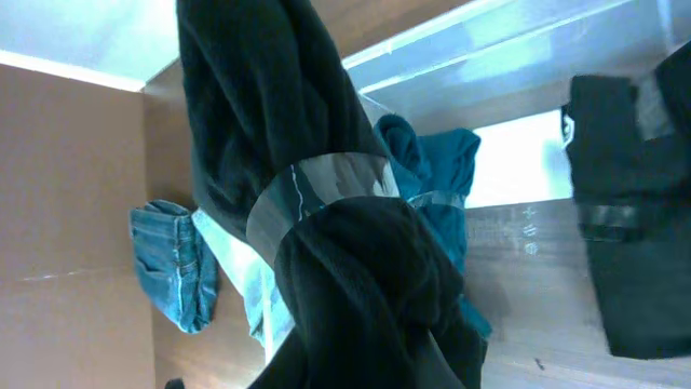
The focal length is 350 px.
The camera is separated from the point at 611,281 by 0.221m.
Looking through the camera, the point at 38,175 is about 0.675m away.
Looking through the camera, the point at 38,80 is about 0.698m away.
Between the point at 24,333 and the point at 522,51, the one that lies farther from the camera is the point at 24,333.
Seen from the camera, the point at 140,278 lies at a depth of 0.686m.
In camera coordinates, the point at 166,37 has a depth of 0.642m.
